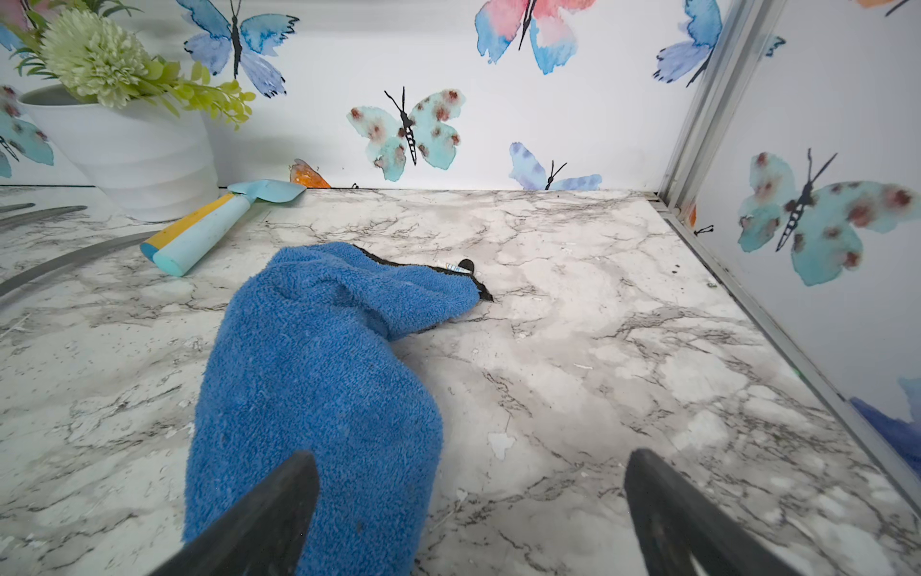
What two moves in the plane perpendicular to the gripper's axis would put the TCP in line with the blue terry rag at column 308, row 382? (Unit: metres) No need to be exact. The sideways and vertical offset from the gripper's axis to the blue terry rag at column 308, row 382 is 0.08 metres left and 0.02 metres down.
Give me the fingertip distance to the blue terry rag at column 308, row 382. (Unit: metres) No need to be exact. The gap between the jaw tips and the blue terry rag at column 308, row 382 is about 0.10 metres.
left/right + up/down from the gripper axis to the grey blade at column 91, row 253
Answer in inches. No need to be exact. The alignment correction needed for the grey blade at column 91, row 253 in gripper coordinates is 14 inches left and 1 inch down.
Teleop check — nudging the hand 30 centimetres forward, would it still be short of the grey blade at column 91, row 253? nope
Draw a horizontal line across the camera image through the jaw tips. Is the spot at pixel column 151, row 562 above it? Nope.
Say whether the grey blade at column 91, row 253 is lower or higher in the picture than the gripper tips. In the picture, the grey blade at column 91, row 253 appears higher than the gripper tips.
